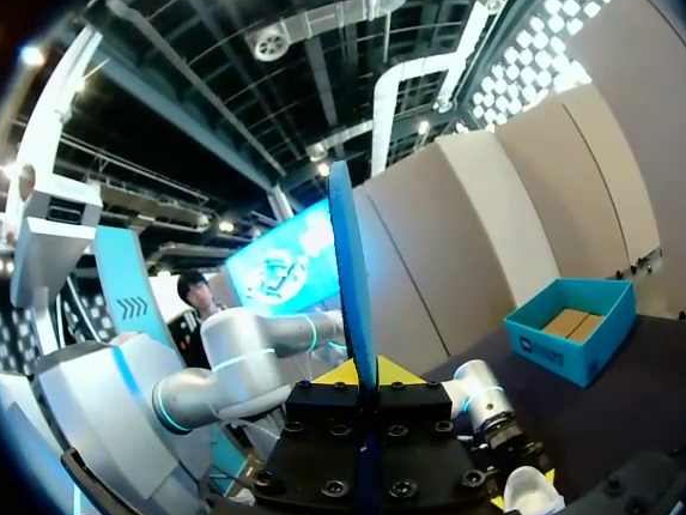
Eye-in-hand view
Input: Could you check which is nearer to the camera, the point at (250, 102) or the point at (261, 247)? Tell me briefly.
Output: The point at (261, 247) is closest.
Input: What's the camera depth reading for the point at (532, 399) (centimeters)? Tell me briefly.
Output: Maybe 44 centimetres.
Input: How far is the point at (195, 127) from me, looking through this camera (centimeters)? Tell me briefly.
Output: It's about 430 centimetres away.
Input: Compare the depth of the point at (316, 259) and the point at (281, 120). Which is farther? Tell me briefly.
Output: The point at (281, 120) is the farther one.
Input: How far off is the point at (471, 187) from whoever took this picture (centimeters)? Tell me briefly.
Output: 159 centimetres, roughly.
